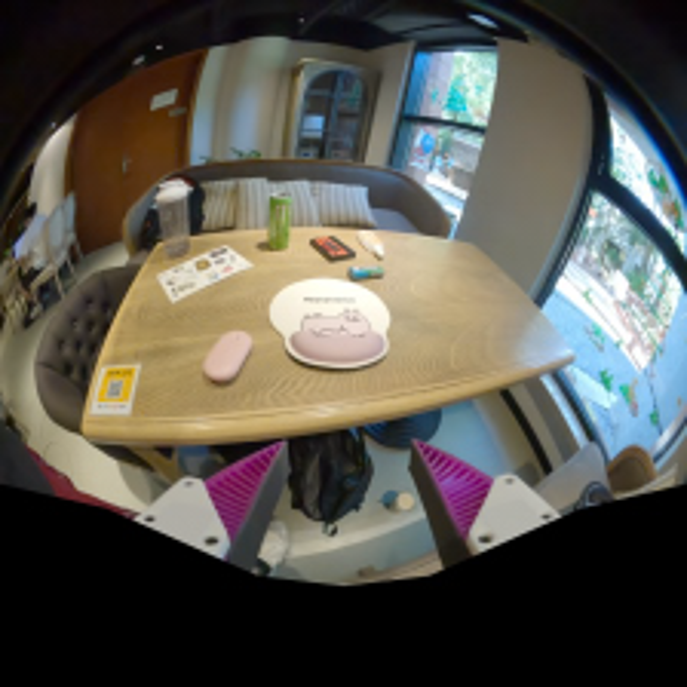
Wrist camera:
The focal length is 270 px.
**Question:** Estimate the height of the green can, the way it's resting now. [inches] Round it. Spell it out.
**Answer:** six inches

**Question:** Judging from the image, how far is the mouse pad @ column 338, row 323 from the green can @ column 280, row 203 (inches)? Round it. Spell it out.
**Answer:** thirteen inches

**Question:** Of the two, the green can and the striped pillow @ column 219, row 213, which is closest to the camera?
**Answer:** the green can

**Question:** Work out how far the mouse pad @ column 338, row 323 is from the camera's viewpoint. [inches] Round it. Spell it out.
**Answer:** nineteen inches

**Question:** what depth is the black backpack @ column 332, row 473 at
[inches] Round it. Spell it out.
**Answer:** thirty-one inches

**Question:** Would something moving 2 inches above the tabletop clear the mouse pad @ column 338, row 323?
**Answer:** yep

